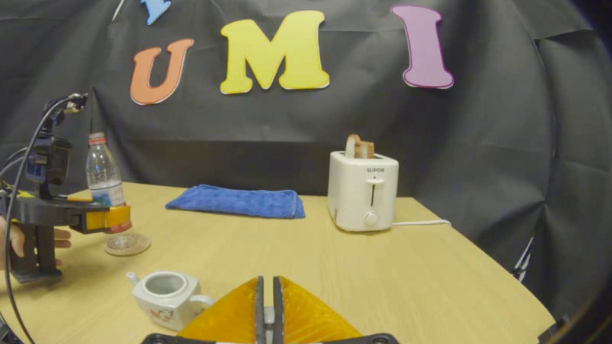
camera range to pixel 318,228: 504 millimetres.
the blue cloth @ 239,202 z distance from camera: 602 millimetres.
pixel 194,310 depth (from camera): 183 millimetres.
